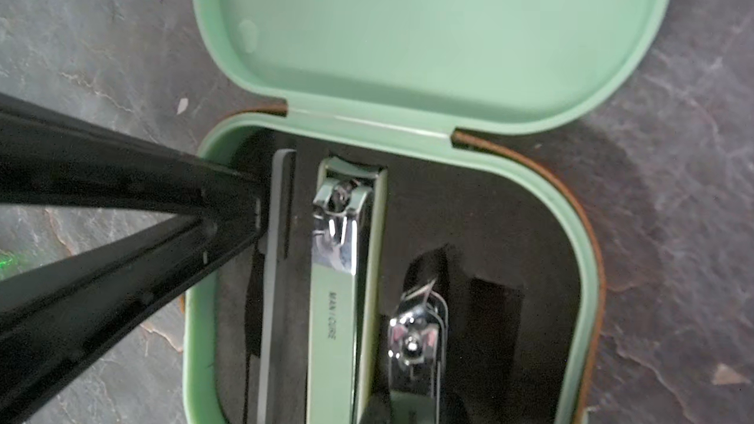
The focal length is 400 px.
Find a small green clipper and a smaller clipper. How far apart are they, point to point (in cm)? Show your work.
Small green clipper: pixel (350, 190), depth ≈ 9.6 cm
Smaller clipper: pixel (417, 327), depth ≈ 8.5 cm
Offset across the image ≈ 3.2 cm
Depth offset = 9.6 - 8.5 = 1.1 cm
Distance = √(offset across the image² + depth offset²) = √(3.2² + 1.1²) = 3.4 cm
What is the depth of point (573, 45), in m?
0.080
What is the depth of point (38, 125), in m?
0.067
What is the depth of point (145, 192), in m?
0.083
